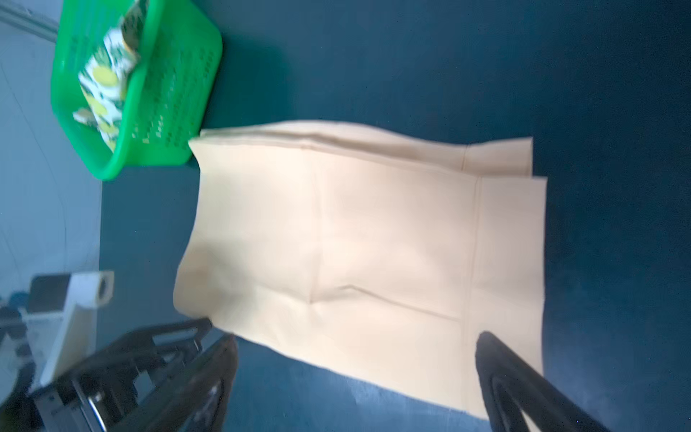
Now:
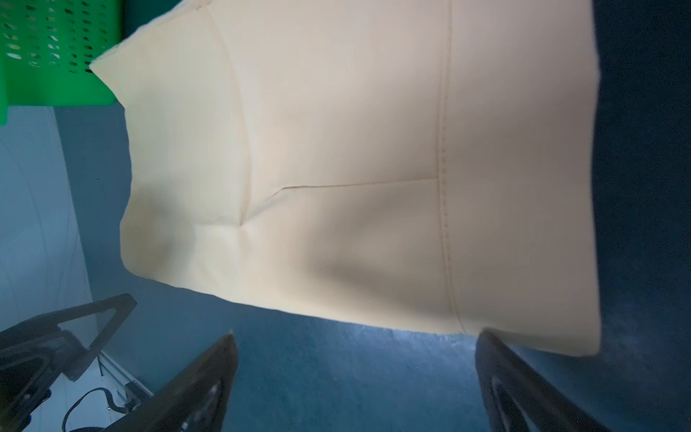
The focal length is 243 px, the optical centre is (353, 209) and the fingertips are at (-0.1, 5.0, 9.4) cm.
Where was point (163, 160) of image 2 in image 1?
[233, 226]
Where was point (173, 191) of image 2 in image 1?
[238, 253]
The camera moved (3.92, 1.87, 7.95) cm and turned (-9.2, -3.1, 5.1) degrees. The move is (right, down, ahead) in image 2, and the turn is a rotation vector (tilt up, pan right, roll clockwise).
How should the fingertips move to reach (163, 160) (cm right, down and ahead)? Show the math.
In image 1: (233, 226)
Lens distortion: small
With the camera's turn undone = (233, 226) rotated by (9.2, 3.1, -5.1) degrees = (249, 197)
Shift in x = 249 - 163 = 86 px
Pixels from centre = 249 - 353 = -104 px
Depth = (focal length · move right - pixels from centre · move ahead) / shift = (243 · 3.92 - (-104) · 7.95) / 86 = (952.56 - (-826.8)) / 86 = 1779.36 / 86 = 20.7 cm
Right of the camera ≈ -16.3 cm
Down from the camera ≈ -3.9 cm
From the fingertips = (right, down, depth) - fingertips = (-16.3, -3.9, 20.7) - (-0.1, 5.0, 9.4) = (-16.2, -8.9, 11.3) cm
Is that point where the fingertips would close? no
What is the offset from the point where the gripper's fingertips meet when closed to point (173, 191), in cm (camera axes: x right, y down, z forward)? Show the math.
In image 1: (238, 253)
Lens distortion: small
With the camera's turn undone = (238, 253) rotated by (9.2, 3.1, -5.1) degrees = (258, 222)
Shift in x = 258 - 173 = 85 px
Pixels from centre = 258 - 353 = -95 px
Depth = (focal length · move right - pixels from centre · move ahead) / shift = (243 · 3.92 - (-95) · 7.95) / 85 = (952.56 - (-755.25)) / 85 = 1707.81 / 85 = 20.1 cm
Right of the camera = (x - centre x) · depth / focal length = (173 - 353) · 20.1 / 243 = -14.9 cm
Down from the camera = (y - centre y) · depth / focal length = (191 - 209) · 20.1 / 243 = -1.5 cm
From the fingertips = (right, down, depth) - fingertips = (-14.9, -1.5, 20.1) - (-0.1, 5.0, 9.4) = (-14.8, -6.5, 10.7) cm
Is that point where the fingertips would close? no
